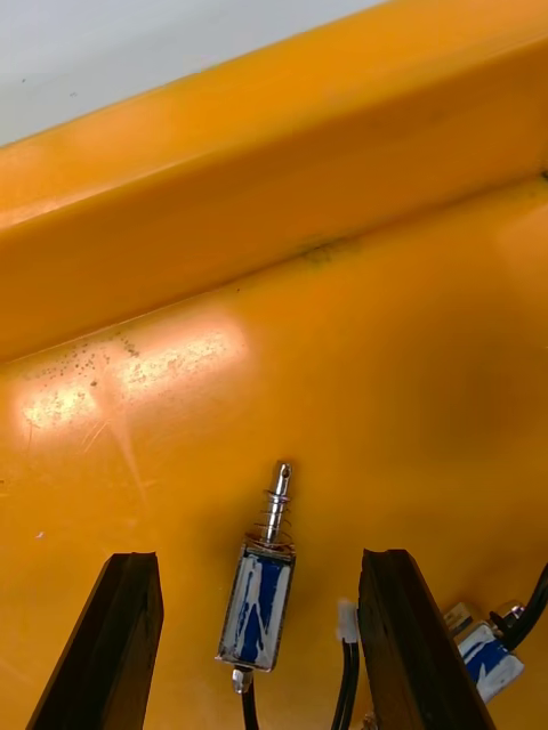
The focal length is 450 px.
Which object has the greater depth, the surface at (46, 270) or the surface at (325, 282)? surface at (325, 282)
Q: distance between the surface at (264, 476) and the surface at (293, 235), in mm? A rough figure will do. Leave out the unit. 70
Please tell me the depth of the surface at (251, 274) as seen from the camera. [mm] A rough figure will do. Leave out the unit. 136
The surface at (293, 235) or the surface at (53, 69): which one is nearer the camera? surface at (293, 235)
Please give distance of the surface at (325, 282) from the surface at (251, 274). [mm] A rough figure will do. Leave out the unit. 23
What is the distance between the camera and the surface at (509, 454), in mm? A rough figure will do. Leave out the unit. 129
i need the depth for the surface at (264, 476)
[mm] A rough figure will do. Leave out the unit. 133
